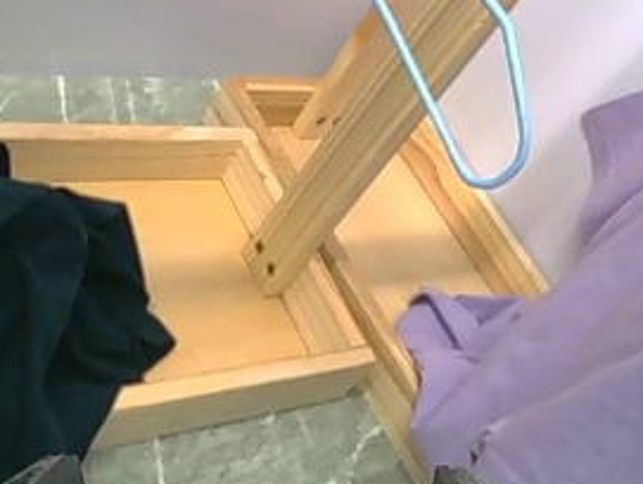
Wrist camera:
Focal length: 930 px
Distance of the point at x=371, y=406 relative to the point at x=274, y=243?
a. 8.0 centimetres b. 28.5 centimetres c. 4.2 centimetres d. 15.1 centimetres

d

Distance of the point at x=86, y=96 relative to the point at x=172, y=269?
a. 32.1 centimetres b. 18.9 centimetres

b

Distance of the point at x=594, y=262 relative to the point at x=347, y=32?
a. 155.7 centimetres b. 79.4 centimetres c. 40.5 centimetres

c

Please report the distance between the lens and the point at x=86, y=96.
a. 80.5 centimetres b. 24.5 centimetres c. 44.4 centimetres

a

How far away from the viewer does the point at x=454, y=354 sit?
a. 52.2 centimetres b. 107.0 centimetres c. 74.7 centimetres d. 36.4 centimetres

c

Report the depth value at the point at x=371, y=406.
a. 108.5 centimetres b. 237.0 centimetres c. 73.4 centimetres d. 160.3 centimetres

c

